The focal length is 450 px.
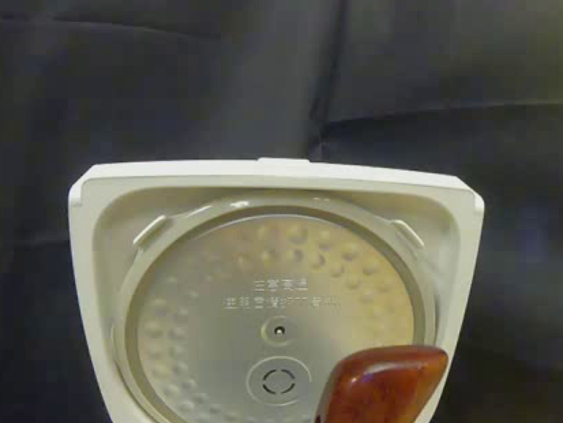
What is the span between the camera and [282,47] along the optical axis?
2.925 feet

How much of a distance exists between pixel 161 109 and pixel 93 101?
12.9cm

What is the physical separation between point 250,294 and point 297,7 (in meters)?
0.88

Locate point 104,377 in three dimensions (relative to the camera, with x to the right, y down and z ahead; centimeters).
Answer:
(-10.9, 10.5, 22.8)

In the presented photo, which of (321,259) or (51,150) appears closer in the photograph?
(321,259)

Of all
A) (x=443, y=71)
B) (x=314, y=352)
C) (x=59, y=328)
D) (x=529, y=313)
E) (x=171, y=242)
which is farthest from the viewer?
(x=59, y=328)

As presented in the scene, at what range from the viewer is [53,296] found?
745 mm

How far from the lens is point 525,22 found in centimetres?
51.2

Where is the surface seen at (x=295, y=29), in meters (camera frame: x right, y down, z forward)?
(0.018, -0.468, 0.905)

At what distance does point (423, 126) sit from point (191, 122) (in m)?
0.41

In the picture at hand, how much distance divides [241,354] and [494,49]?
58.7cm

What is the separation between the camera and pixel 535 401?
1.523ft

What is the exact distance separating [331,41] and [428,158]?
420mm

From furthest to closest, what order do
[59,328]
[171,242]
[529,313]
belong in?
[59,328] > [529,313] > [171,242]

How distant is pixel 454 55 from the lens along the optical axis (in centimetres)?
60.9

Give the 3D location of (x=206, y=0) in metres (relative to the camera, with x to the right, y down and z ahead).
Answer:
(-0.164, -0.500, 0.797)

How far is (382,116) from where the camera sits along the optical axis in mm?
722

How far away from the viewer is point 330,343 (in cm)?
25.7

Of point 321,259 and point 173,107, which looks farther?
point 173,107

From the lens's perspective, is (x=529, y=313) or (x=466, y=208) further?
(x=529, y=313)

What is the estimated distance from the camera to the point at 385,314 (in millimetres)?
255

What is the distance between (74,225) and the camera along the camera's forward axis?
0.21m
